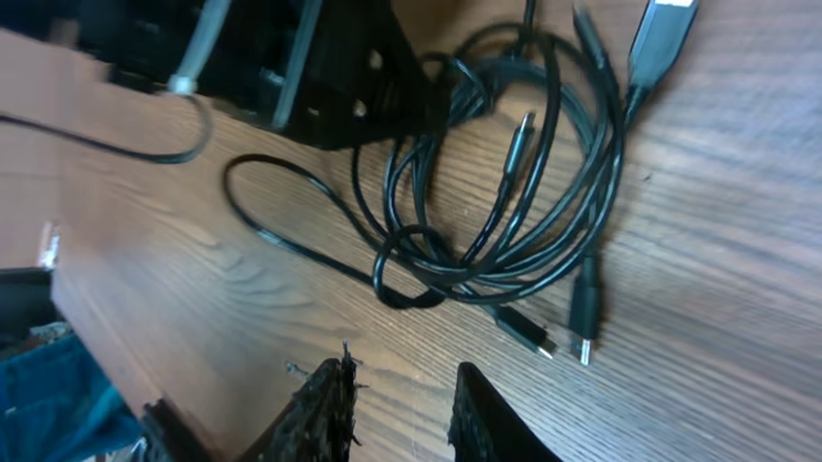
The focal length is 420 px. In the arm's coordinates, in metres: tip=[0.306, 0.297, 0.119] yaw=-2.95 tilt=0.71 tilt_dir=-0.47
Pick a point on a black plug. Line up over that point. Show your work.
Black plug: pixel (586, 300)
Spot straight below the gripper: (559, 297)
Offset right in the image ≈ 0.014 m
Offset up in the image ≈ 0.000 m
Image right, in the arm's axes = (cos(yaw), sin(yaw)) = (cos(-2.95), sin(-2.95)) = (-0.982, -0.190)
Image up, in the arm's axes = (-sin(yaw), cos(yaw)) = (0.190, -0.982)
Move = offset right × image right + offset up × image up = 0.014 × (-0.982, -0.190) + 0.000 × (0.190, -0.982) = (-0.014, -0.003) m
New position = tip + move = (0.306, 0.297) + (-0.014, -0.003) = (0.292, 0.294) m
Distance to move = √((-0.014)² + (-0.003)²) = 0.014 m
Lined up already (within 0.02 m)? 0.014 < 0.02, so yes
